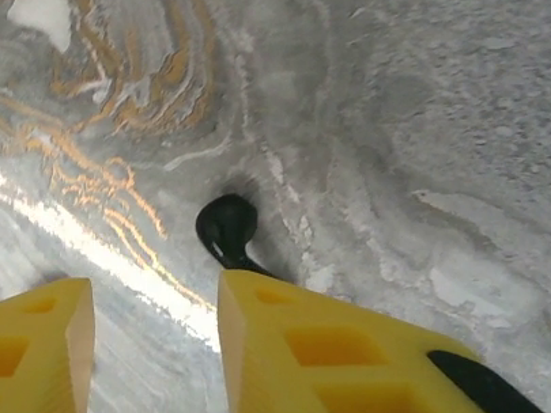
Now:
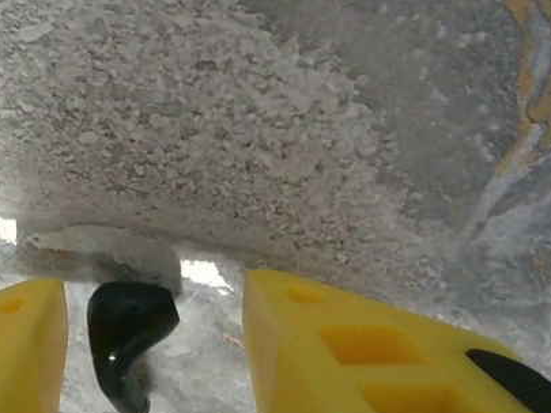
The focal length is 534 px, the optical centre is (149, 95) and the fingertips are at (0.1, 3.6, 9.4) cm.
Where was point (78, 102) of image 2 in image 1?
[508, 103]
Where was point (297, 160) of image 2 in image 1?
out of view
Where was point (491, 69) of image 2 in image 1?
out of view
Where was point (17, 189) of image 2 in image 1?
[425, 151]
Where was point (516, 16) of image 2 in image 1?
out of view
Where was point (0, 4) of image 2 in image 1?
[480, 17]
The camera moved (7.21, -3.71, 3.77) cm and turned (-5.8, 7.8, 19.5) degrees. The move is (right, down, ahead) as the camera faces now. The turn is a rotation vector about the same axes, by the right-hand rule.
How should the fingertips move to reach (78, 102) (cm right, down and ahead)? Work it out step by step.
In image 1: (508, 103)
Lens distortion: small
Corrected for the turn = (508, 103) rotated by (5.8, -7.8, -19.5) degrees = (391, -50)
Disparity in x = 391 - 78 = 313 px
Pixels from centre = 391 - 149 = 242 px
Depth = (focal length * move right - pixels from centre * move ahead) / disparity = (534 * 7.21 - 242 * 3.77) / 313 = (3850.14 - 912.34) / 313 = 2937.8 / 313 = 9.4 cm
Right of the camera = (x - centre x) * depth / focal length = (78 - 149) * 9.4 / 534 = -1.2 cm
Down from the camera = (y - centre y) * depth / focal length = (102 - 95) * 9.4 / 534 = 0.1 cm
From the fingertips = (right, down, depth) - fingertips = (-1.2, 0.1, 9.4) - (0.1, 3.6, 9.4) = (-1.3, -3.5, 0.0) cm
Between the fingers? no
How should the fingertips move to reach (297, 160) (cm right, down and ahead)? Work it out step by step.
In image 1: out of view, so can't triangulate
Depth ≈ 9.2 cm
Right of the camera = (x - centre x) * depth / focal length = (297 - 149) * 9.2 / 534 = 2.5 cm
Down from the camera = (y - centre y) * depth / focal length = (160 - 95) * 9.2 / 534 = 1.1 cm
From the fingertips = (right, down, depth) - fingertips = (2.5, 1.1, 9.2) - (0.1, 3.6, 9.4) = (2.4, -2.5, -0.2) cm
Between the fingers? no
